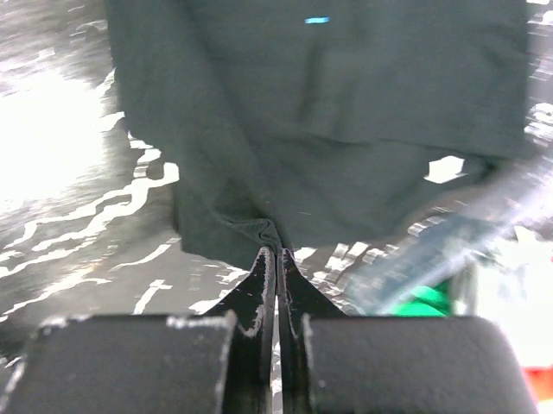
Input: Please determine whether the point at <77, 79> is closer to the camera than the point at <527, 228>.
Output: Yes.
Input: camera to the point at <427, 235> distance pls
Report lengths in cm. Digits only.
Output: 38.4
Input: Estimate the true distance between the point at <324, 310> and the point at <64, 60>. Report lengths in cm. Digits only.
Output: 22.3
